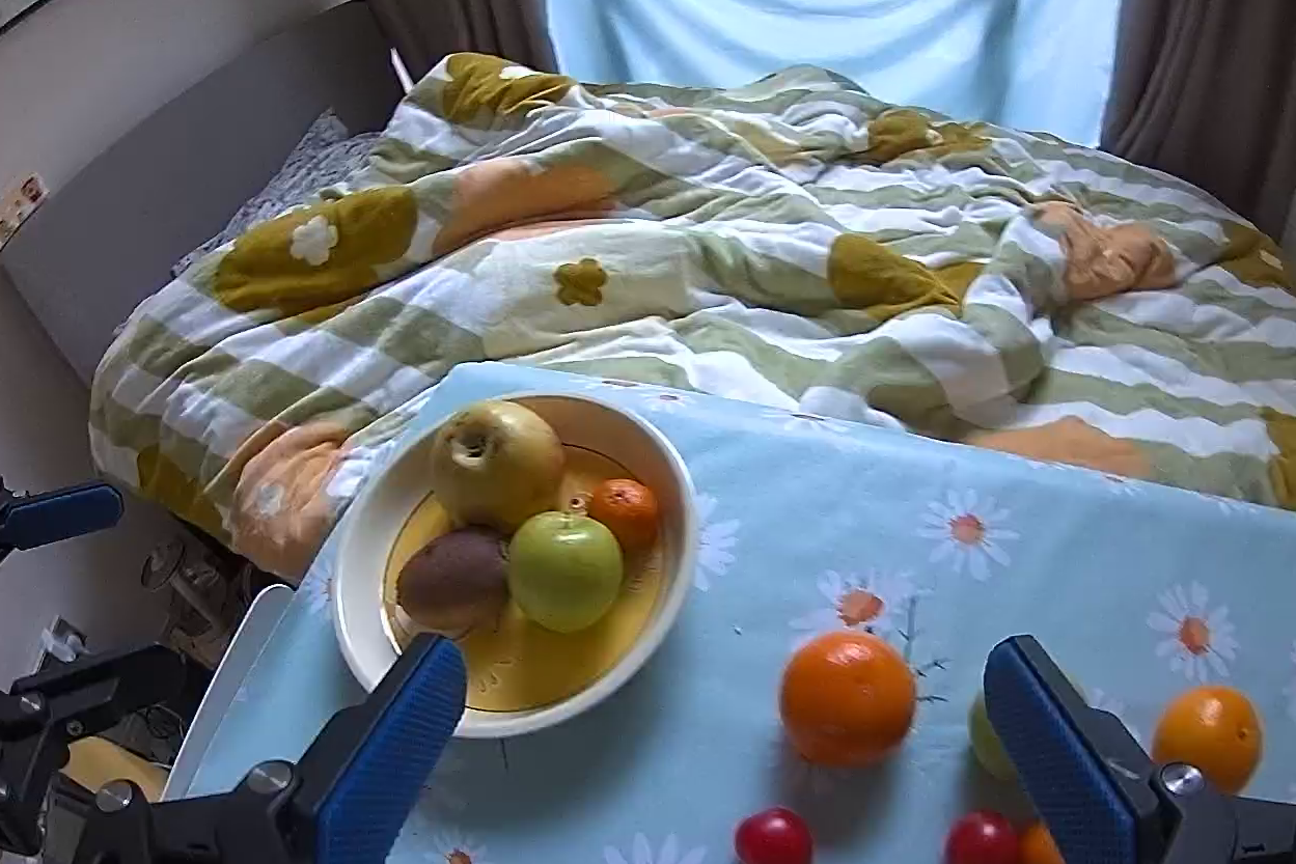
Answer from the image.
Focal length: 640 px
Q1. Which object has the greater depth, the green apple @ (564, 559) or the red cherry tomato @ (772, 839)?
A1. The green apple, I'd say.

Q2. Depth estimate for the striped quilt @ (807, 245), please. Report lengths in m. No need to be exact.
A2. It's 0.71 m away.

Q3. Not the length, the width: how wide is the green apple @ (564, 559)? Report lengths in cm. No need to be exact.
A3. Somewhere near 5 cm.

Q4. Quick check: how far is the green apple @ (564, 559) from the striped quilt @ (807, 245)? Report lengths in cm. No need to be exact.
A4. 56 cm or so.

